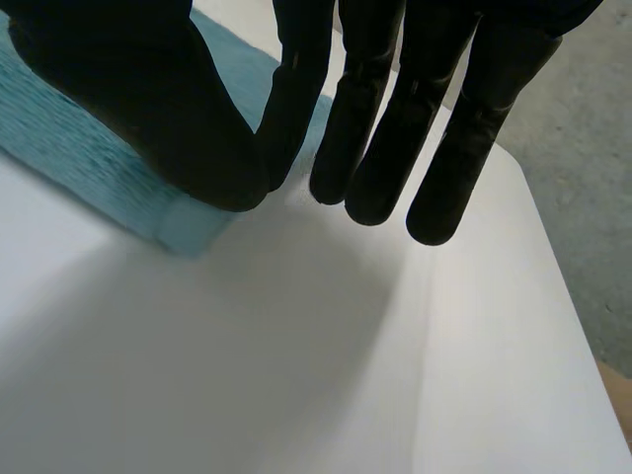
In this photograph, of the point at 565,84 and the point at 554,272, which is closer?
the point at 554,272

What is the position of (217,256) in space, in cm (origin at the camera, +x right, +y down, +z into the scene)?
(-3.4, 0.8, 13.9)

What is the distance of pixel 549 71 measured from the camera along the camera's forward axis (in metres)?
0.546

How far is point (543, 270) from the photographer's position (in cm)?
31.7

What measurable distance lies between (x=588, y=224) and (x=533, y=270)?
0.427 m

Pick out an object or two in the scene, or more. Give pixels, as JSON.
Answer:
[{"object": "towel", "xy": [58, 137]}]

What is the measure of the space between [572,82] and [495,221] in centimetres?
36.1

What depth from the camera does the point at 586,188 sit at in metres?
0.602

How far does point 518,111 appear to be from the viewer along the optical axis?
581 millimetres

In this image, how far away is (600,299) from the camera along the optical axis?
2.230ft

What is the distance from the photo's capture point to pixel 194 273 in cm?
12.9

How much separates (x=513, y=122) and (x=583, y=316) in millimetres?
391

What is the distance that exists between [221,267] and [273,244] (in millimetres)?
27

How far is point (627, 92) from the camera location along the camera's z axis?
20.85 inches

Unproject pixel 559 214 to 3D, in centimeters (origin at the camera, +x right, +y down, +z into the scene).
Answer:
(40.6, -3.1, 63.4)

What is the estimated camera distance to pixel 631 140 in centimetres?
55.5

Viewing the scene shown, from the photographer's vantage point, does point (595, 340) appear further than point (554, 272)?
Yes
